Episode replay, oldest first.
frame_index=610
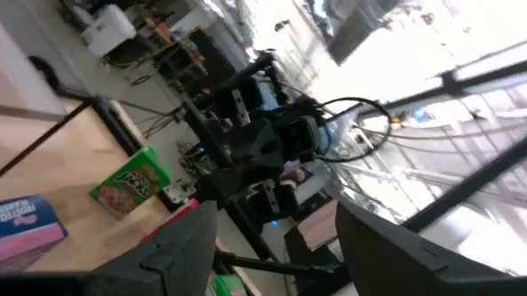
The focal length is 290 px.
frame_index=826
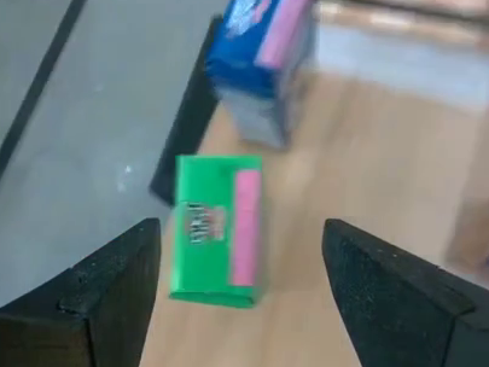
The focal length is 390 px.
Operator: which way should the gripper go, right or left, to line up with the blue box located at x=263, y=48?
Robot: Right
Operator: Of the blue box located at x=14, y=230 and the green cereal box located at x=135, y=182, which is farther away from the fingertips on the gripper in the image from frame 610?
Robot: The green cereal box
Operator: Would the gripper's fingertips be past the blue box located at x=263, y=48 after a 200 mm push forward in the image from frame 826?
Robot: Yep
